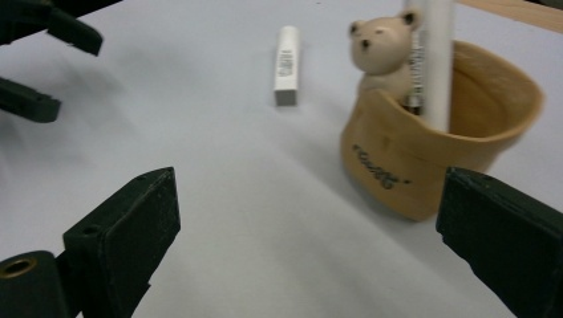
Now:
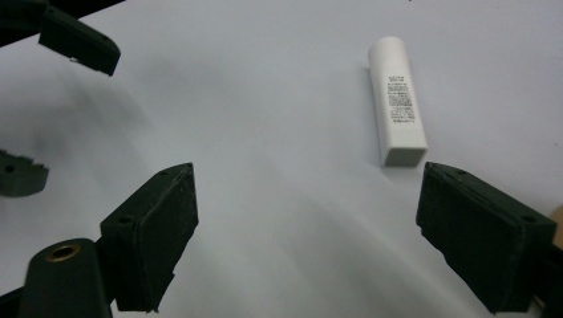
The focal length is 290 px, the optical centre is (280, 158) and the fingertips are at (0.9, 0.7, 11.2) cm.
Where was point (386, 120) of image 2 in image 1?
[275, 75]
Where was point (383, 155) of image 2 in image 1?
[274, 98]
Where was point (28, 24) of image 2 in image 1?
[39, 19]
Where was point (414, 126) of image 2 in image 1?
[291, 78]
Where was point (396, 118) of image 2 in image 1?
[281, 74]
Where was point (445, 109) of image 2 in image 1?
[324, 72]
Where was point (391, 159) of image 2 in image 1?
[278, 99]
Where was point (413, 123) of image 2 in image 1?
[291, 76]
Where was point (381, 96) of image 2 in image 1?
[276, 62]
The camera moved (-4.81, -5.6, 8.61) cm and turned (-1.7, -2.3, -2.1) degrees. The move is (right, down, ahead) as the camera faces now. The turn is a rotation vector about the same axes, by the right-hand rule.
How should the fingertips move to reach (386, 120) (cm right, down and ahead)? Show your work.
Same point in image 1: (275, 75)
Lens distortion: small
Corrected for the turn = (275, 75) rotated by (1.7, 2.3, 2.1) degrees = (290, 66)
Parallax in x = 290 − 386 = -96 px
Pixels from centre = 290 − 280 = 10 px
Depth = (focal length × move right − pixels from centre × move ahead) ÷ parallax = (290 × (-4.81) − 10 × 8.61) ÷ (-96) = (-1394.9 − 86.1) ÷ (-96) = -1481 ÷ (-96) = 15.4 cm
Right of the camera = (x − centre x) × depth ÷ focal length = (386 − 280) × 15.4 ÷ 290 = 5.6 cm
Down from the camera = (y − centre y) × depth ÷ focal length = (120 − 158) × 15.4 ÷ 290 = -2.0 cm
From the fingertips = (right, down, depth) − fingertips = (5.6, -2.0, 15.4) − (0.9, 0.7, 11.2) = (4.7, -2.7, 4.2) cm
Is that point where the fingertips would close? no
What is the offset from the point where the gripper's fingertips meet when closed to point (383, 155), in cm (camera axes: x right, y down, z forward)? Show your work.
Same point in image 1: (274, 98)
Lens distortion: small
Corrected for the turn = (274, 98) rotated by (1.7, 2.3, 2.1) degrees = (288, 89)
Parallax in x = 288 − 383 = -95 px
Pixels from centre = 288 − 280 = 8 px
Depth = (focal length × move right − pixels from centre × move ahead) ÷ parallax = (290 × (-4.81) − 8 × 8.61) ÷ (-95) = (-1394.9 − 68.88) ÷ (-95) = -1463.78 ÷ (-95) = 15.4 cm
Right of the camera = (x − centre x) × depth ÷ focal length = (383 − 280) × 15.4 ÷ 290 = 5.5 cm
Down from the camera = (y − centre y) × depth ÷ focal length = (155 − 158) × 15.4 ÷ 290 = -0.2 cm
From the fingertips = (right, down, depth) − fingertips = (5.5, -0.2, 15.4) − (0.9, 0.7, 11.2) = (4.6, -0.9, 4.2) cm
Is that point where the fingertips would close? no
